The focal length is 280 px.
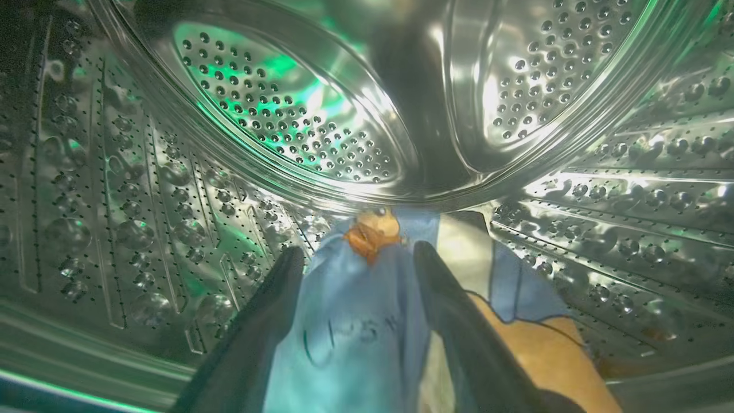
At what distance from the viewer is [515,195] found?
1.067 feet

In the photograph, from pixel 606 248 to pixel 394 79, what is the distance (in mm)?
235

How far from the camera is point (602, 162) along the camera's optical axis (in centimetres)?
25.5

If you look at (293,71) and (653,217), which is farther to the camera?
(293,71)

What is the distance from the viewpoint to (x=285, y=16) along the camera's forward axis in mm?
245

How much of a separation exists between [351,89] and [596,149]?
0.25m

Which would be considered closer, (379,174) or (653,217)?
(653,217)

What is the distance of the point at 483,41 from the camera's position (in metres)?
0.24

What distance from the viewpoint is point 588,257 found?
228mm

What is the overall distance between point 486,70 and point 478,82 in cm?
1.2

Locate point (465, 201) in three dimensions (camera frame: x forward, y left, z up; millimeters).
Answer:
(348, -125, -6)

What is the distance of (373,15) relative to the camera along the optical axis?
23.3 centimetres

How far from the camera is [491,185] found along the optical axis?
1.103ft

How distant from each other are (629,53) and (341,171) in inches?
11.86

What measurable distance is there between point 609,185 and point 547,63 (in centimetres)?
12.2

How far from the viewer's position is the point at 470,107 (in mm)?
284

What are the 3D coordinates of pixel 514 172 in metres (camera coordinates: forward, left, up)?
(0.322, -0.174, 0.028)

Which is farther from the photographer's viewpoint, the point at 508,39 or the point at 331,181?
the point at 331,181

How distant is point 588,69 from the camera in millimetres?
245

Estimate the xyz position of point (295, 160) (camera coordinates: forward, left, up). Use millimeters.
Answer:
(348, 85, 44)

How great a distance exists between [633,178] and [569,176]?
5.8cm
